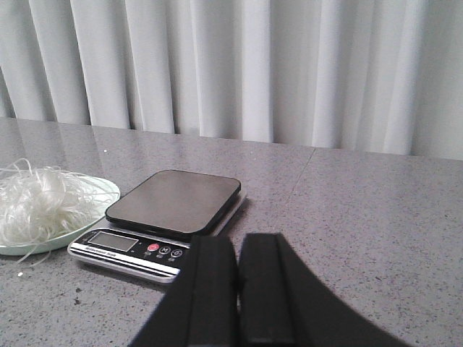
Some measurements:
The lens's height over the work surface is 25.3 cm.
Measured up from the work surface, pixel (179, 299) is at 19.7 cm.
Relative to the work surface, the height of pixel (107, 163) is 0.0 cm.
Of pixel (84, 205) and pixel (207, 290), pixel (84, 205) is lower.
